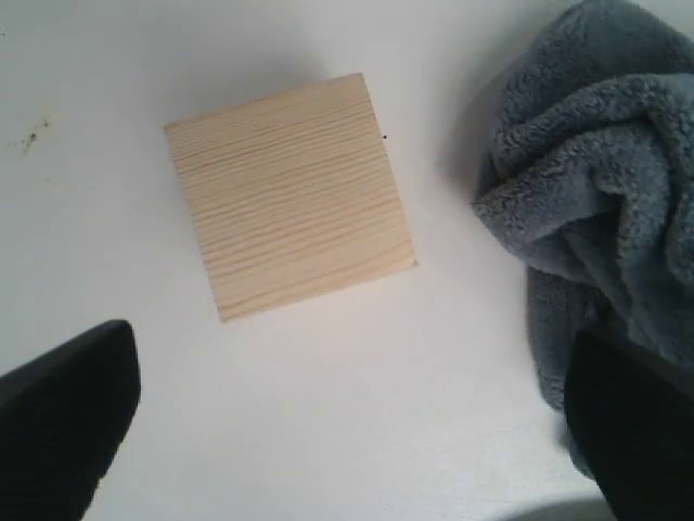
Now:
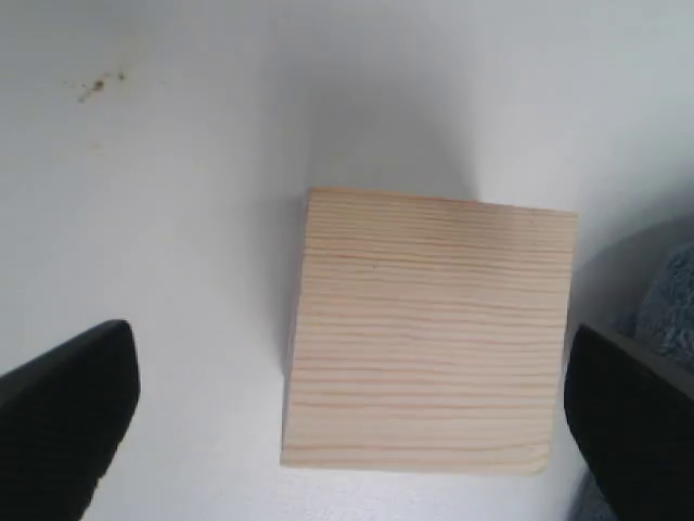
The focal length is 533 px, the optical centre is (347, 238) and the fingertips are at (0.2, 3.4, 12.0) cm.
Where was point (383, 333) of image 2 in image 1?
[256, 207]
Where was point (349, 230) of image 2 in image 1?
[202, 145]
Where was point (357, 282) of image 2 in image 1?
[222, 179]
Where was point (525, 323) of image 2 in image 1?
[356, 163]
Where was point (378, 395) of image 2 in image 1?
[269, 252]
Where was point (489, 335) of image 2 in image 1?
[334, 181]
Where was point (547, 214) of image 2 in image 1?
[340, 80]
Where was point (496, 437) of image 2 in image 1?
[366, 251]
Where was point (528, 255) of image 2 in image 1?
[339, 114]
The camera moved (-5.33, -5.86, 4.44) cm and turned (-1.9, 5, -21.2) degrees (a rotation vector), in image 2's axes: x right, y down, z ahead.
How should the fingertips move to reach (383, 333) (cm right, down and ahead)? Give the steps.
Match in image 1: (256, 207)
Lens distortion: small
With the camera's turn undone = (256, 207) rotated by (1.9, -5, 21.2) degrees = (229, 149)
Shift in y = 149 - 333 = -184 px
Pixels from centre = 149 - 238 = -89 px
Depth = (focal length * move down - pixels from centre * move ahead) / shift = (533 * (-5.86) - (-89) * 4.44) / (-184) = (-3123.38 - (-395.16)) / (-184) = -2728.22 / (-184) = 14.8 cm
Right of the camera = (x - centre x) * depth / focal length = (383 - 347) * 14.8 / 533 = 1.0 cm
Down from the camera = (y - centre y) * depth / focal length = (333 - 238) * 14.8 / 533 = 2.6 cm
From the fingertips = (right, down, depth) - fingertips = (1.0, 2.6, 14.8) - (0.2, 3.4, 12.0) = (0.8, -0.8, 2.8) cm
Would closing now pinch that exact spot? no
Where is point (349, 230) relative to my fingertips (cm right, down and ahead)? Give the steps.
Match in image 1: (202, 145)
Lens distortion: small
With the camera's turn undone = (202, 145) rotated by (1.9, -5, 21.2) degrees = (199, 68)
Shift in y = 68 - 230 = -162 px
Pixels from centre = 68 - 238 = -170 px
Depth = (focal length * move down - pixels from centre * move ahead) / shift = (533 * (-5.86) - (-170) * 4.44) / (-162) = (-3123.38 - (-754.8)) / (-162) = -2368.58 / (-162) = 14.6 cm
Right of the camera = (x - centre x) * depth / focal length = (349 - 347) * 14.6 / 533 = 0.1 cm
Down from the camera = (y - centre y) * depth / focal length = (230 - 238) * 14.6 / 533 = -0.2 cm
From the fingertips = (right, down, depth) - fingertips = (0.1, -0.2, 14.6) - (0.2, 3.4, 12.0) = (-0.1, -3.6, 2.6) cm
Would closing now pinch that exact spot? no
